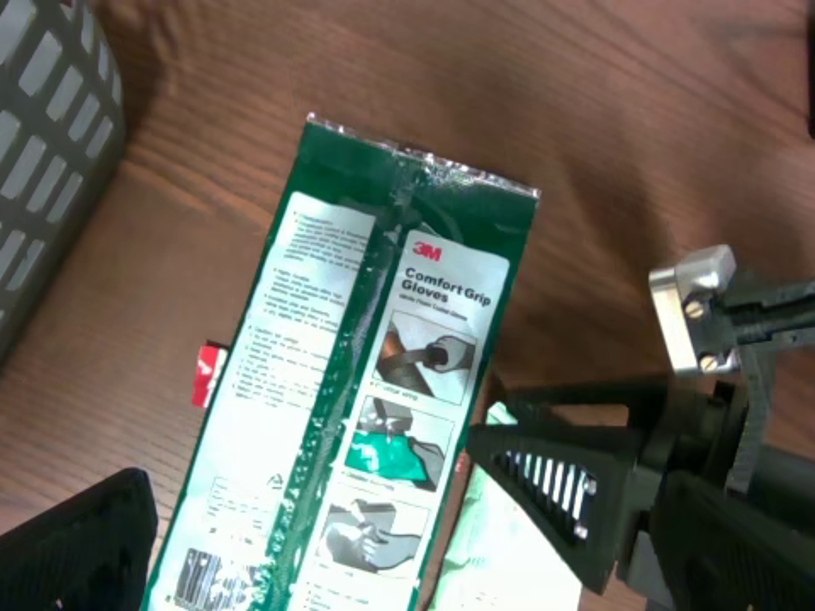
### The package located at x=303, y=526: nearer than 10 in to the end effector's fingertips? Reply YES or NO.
YES

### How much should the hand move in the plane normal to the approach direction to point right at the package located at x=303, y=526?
2.0 in to the left; 6.1 in down

